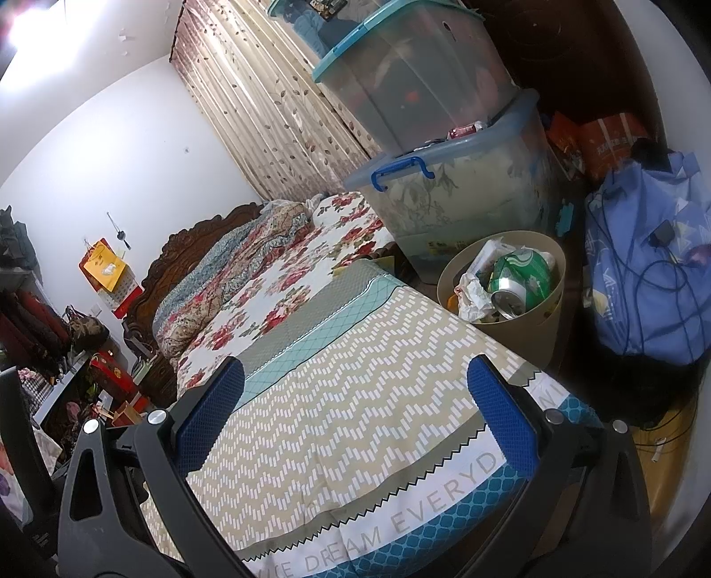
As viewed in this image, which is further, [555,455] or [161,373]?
[161,373]

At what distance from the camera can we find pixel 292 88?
4.235ft

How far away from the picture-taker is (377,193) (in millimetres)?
655

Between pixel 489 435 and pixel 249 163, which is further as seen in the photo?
pixel 249 163

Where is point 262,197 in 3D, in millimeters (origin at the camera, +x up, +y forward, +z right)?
(868, 2487, -909)

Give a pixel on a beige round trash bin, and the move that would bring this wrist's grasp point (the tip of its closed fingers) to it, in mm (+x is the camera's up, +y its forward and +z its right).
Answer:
(529,329), offset (-21, 177, 228)

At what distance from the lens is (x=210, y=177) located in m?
2.243

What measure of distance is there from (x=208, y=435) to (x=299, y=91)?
1.712 meters

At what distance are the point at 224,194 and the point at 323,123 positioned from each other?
57.11 inches

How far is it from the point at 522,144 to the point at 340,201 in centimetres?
130.2

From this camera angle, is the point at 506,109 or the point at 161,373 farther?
the point at 161,373

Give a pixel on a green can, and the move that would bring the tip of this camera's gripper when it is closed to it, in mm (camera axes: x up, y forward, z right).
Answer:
(520, 276), offset (49, 180, 212)

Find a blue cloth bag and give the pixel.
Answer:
(649, 276)

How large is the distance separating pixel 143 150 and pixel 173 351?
1974 mm

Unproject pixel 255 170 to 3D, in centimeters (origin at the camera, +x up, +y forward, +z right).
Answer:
(105.3, 222.6, -90.9)

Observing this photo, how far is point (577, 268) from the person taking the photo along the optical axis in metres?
0.508

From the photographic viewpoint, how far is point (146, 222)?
6.225 ft

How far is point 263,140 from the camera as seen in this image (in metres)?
1.828

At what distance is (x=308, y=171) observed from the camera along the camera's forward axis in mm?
1789

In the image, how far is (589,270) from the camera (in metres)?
0.479
